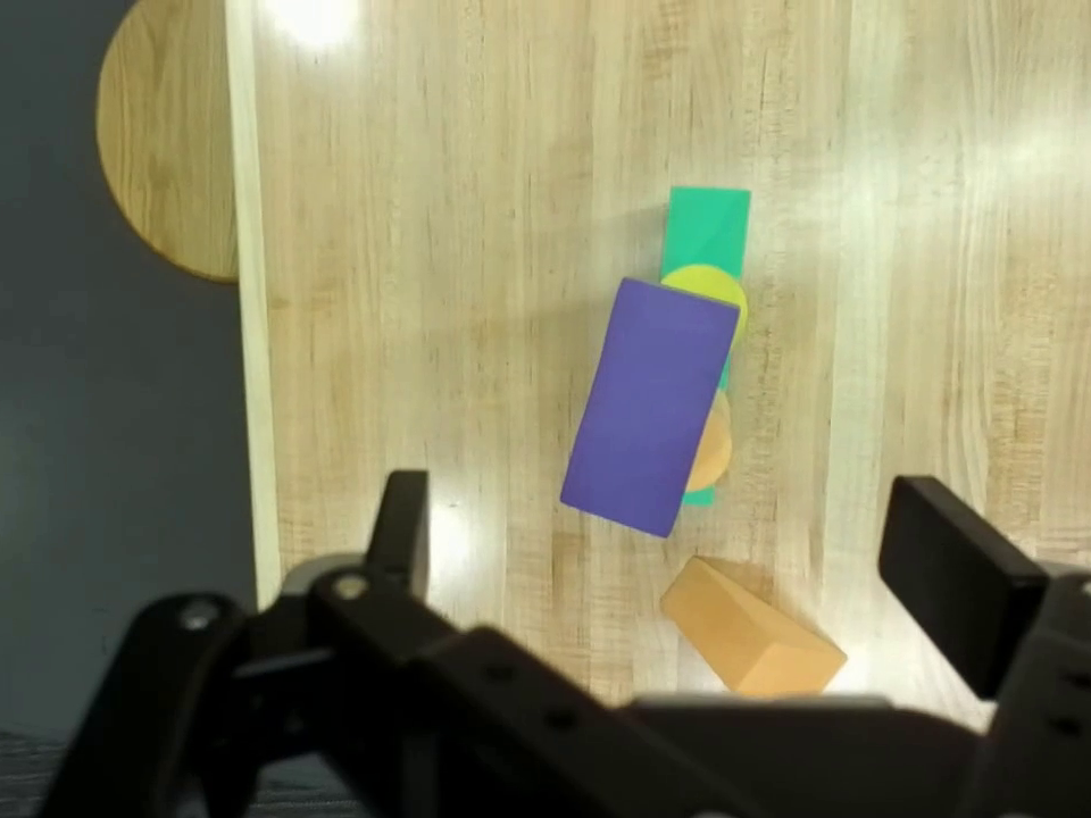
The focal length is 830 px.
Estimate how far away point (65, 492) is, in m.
1.902
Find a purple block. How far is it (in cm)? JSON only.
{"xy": [667, 336], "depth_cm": 24.0}
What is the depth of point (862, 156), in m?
0.438
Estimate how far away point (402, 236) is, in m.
0.512
